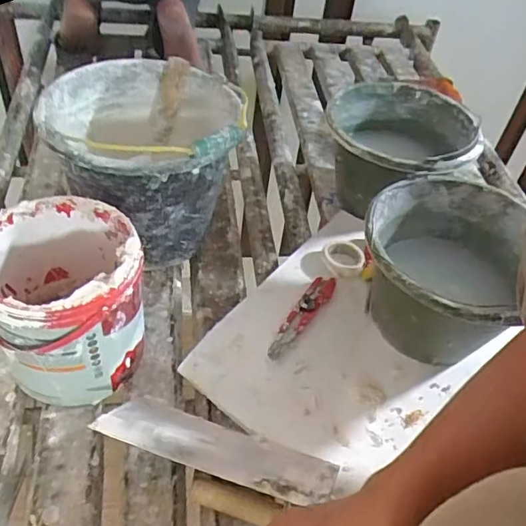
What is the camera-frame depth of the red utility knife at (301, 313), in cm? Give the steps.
Edges: (334, 277), (268, 358)
Actual size parallel to the image plane ≈ 14.9 cm
Apparent size = √((334 - 268)² + (358 - 277)²) = 104 px
Focal length ≈ 530 px
Distance = focal length × actual size / apparent size = 530 × 14.9 / 104 = 75.9 cm
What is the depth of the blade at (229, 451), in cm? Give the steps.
Edges: (110, 410), (331, 490)
Actual size parallel to the image plane ≈ 26.4 cm
Apparent size = √((331 - 110)² + (490 - 410)²) = 235 px
Distance = focal length × actual size / apparent size = 530 × 26.4 / 235 = 59.5 cm
